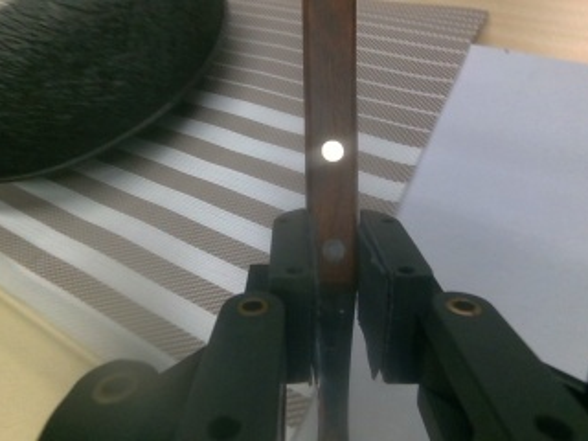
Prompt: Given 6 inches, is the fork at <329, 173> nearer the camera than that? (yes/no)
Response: Yes.

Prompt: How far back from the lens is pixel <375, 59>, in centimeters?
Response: From the viewpoint of this photo, pixel <375, 59> is 22.9 centimeters away.

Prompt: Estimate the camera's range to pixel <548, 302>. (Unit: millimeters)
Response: Measured from the camera, pixel <548, 302> is 145 millimeters away.

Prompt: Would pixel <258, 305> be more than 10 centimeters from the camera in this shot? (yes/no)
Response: No.

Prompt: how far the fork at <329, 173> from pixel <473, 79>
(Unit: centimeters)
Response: The actual distance between the fork at <329, 173> and pixel <473, 79> is close to 16.1 centimeters.

